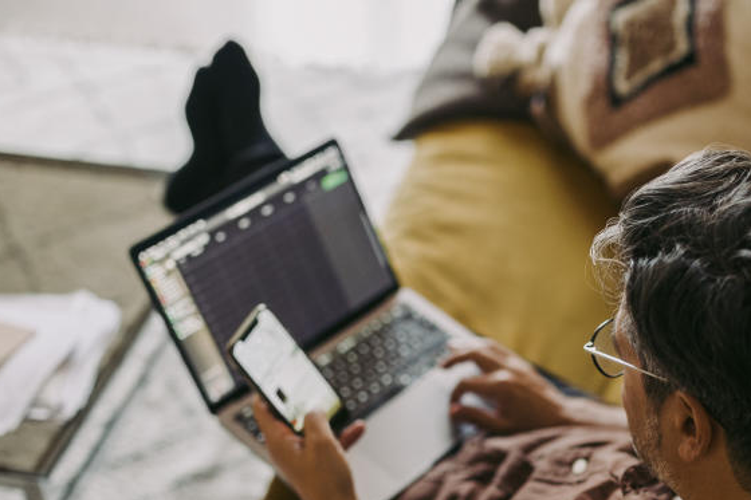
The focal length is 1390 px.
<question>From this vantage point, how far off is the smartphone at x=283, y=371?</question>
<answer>1329 millimetres</answer>
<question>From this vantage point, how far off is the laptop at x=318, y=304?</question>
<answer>1450 millimetres</answer>
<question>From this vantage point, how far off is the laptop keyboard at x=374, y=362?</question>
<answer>1452 millimetres</answer>
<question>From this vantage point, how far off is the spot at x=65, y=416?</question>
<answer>1438 millimetres</answer>
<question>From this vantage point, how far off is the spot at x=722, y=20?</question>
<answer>1560 millimetres</answer>
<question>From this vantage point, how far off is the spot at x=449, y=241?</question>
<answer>1631 millimetres</answer>
